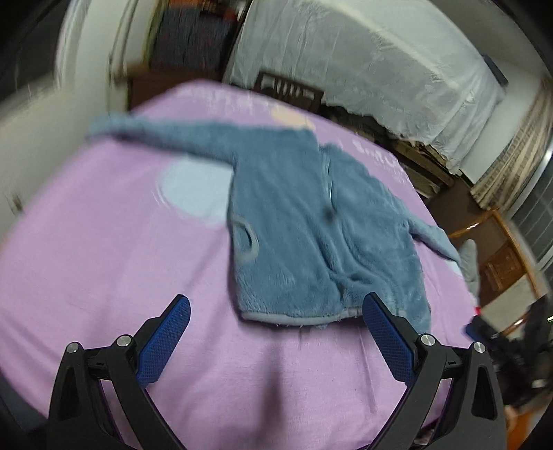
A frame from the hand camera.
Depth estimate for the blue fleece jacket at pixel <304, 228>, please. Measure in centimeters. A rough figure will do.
25 centimeters
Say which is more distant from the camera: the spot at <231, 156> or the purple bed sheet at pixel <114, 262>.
The spot at <231, 156>
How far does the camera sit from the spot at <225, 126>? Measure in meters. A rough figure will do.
0.37 meters
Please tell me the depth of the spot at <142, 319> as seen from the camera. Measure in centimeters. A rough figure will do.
14 centimeters
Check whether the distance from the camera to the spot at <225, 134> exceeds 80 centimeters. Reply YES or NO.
NO
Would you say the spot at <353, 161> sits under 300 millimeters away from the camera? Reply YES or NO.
NO
